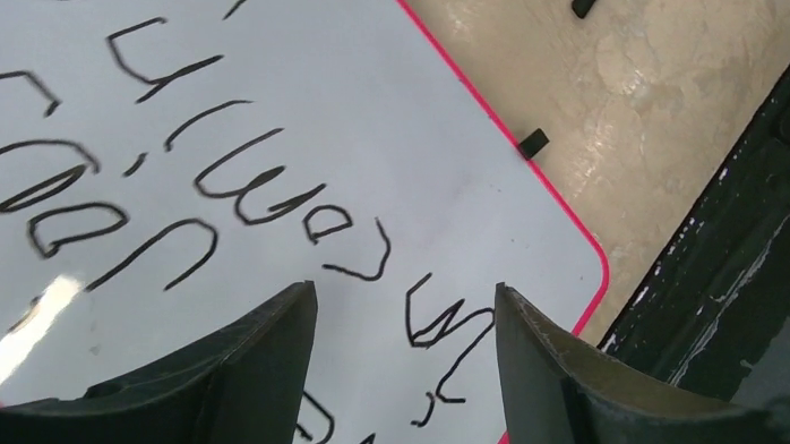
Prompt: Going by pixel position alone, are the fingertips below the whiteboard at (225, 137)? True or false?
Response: true

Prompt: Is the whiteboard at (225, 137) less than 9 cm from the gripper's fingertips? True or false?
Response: false

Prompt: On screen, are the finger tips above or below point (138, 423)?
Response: above

